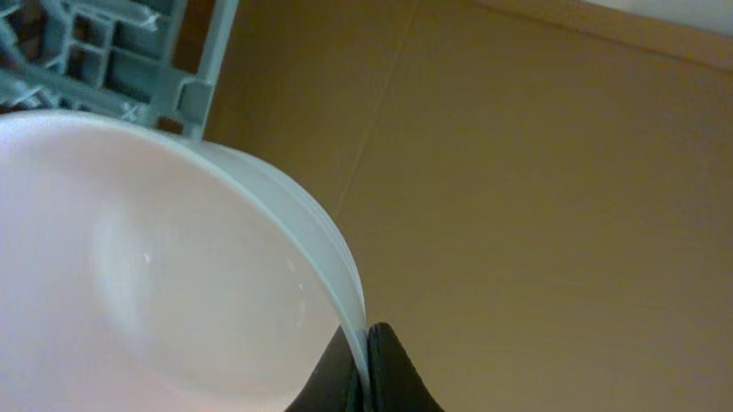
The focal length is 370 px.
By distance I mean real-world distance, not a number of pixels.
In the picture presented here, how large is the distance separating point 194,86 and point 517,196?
0.305 meters

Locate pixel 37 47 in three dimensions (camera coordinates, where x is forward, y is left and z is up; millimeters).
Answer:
(238, 210, 102)

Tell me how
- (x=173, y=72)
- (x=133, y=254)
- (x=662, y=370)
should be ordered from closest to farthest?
(x=133, y=254) < (x=173, y=72) < (x=662, y=370)

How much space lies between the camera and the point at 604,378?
0.359 m

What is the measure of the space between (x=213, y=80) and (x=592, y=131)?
340 millimetres

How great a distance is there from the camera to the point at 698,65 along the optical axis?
0.332m

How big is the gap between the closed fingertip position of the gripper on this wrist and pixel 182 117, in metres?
0.237

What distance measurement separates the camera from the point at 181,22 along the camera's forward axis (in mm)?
262

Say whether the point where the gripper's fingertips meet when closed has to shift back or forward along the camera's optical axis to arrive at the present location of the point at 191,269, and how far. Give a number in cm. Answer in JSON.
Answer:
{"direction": "forward", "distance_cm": 4.0}

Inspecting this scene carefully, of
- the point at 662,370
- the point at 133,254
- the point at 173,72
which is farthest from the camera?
the point at 662,370

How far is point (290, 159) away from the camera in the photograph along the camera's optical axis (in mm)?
421

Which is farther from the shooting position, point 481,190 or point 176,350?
point 481,190

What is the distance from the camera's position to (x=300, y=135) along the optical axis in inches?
16.43

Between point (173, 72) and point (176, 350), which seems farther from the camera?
point (173, 72)

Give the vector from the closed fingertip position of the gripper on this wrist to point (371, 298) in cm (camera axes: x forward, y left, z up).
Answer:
(31.2, -0.9, -6.7)

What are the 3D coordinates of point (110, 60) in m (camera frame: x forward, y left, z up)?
(0.272, 0.187, 0.107)

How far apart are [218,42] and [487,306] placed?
339 millimetres

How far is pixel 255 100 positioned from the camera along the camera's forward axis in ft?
1.396

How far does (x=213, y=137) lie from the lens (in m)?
0.439

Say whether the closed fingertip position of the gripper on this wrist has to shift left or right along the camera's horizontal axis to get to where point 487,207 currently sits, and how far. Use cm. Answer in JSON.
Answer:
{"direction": "right", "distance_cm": 12.7}

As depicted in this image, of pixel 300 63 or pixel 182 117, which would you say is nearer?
pixel 182 117

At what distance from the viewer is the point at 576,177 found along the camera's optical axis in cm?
35.9

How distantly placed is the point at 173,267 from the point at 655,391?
43.6 centimetres

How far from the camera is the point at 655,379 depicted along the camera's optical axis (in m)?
0.349

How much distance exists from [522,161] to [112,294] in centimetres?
35.2

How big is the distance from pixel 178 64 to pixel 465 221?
11.47 inches

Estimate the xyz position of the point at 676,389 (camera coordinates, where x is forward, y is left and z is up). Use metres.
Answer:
(0.346, -0.294, -0.173)
